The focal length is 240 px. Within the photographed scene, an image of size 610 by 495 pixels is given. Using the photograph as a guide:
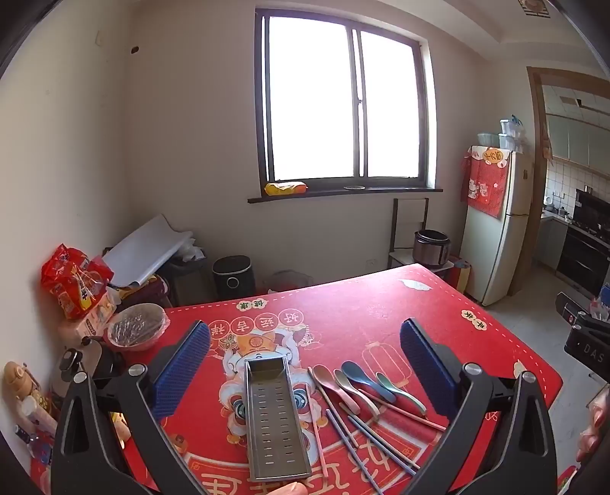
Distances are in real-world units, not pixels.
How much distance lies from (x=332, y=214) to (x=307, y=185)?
0.255 meters

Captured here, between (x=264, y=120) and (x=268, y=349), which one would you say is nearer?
(x=268, y=349)

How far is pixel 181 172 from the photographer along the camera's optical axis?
1.163 m

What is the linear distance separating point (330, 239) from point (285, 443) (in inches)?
52.75

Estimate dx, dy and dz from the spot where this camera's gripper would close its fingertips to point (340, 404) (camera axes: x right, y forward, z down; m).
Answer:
(0.075, 0.265, 0.268)

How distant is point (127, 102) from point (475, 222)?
272.0 cm

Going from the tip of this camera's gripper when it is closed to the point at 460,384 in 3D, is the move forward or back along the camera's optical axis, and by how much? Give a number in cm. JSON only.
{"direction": "back", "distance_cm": 7.0}

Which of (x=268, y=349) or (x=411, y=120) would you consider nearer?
(x=268, y=349)

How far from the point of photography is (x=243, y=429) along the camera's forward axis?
1.136 feet

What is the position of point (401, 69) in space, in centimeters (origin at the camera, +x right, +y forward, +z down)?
(80.7, 135.3, -150.7)

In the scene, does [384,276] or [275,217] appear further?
[275,217]

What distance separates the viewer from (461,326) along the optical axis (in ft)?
1.816

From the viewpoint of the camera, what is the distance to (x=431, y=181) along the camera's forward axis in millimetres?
1719

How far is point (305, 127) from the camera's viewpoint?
1381mm

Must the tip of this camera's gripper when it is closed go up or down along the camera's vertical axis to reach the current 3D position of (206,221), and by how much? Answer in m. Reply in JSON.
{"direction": "up", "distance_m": 0.227}

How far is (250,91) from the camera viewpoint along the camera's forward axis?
1105 millimetres

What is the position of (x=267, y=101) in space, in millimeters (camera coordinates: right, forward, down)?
(-221, 1218, -933)

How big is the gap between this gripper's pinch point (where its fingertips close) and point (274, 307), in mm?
612

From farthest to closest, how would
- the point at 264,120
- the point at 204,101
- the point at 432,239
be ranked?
the point at 432,239 → the point at 264,120 → the point at 204,101

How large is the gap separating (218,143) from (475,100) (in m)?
2.308

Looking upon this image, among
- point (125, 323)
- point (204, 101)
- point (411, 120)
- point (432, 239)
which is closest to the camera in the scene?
point (125, 323)

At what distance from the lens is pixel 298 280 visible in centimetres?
150.1

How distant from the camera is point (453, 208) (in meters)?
1.814

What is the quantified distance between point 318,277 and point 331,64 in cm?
153.1

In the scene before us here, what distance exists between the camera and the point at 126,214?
3.587 feet

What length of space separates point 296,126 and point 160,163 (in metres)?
0.879

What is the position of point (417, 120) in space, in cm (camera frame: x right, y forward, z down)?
(96.3, 157.2, -112.1)
